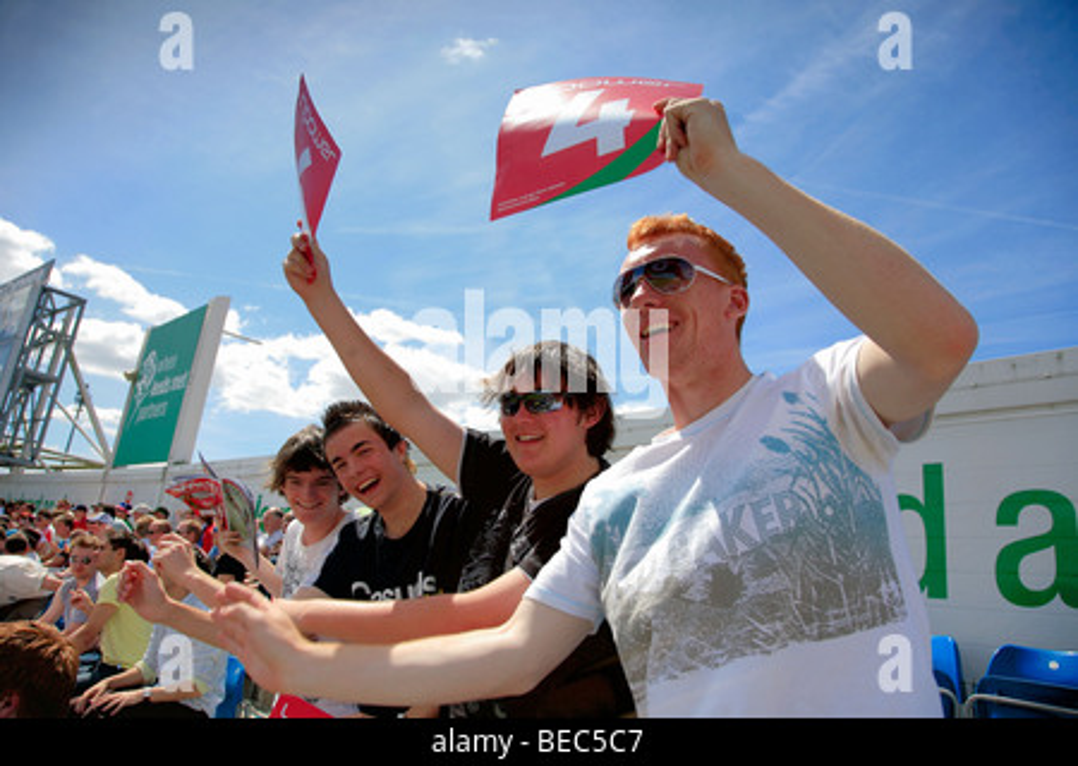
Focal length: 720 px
| depth at the black shirt near (530, 554) (cm) | 111.7 |
| farther item, the white t-shirt with print near (758, 561) vs the sunglasses on man's face near (659, 278) | sunglasses on man's face |
| estimated depth of point (336, 623) (cm) | 101.6 |
| point (552, 477) z distance from camera (cm) | 124.6 |
| dist the white t-shirt with print near (758, 561) to the sunglasses on man's face near (659, 278) (cm) | 43.3 |
| measured depth of point (770, 554) (cm) | 79.3 |
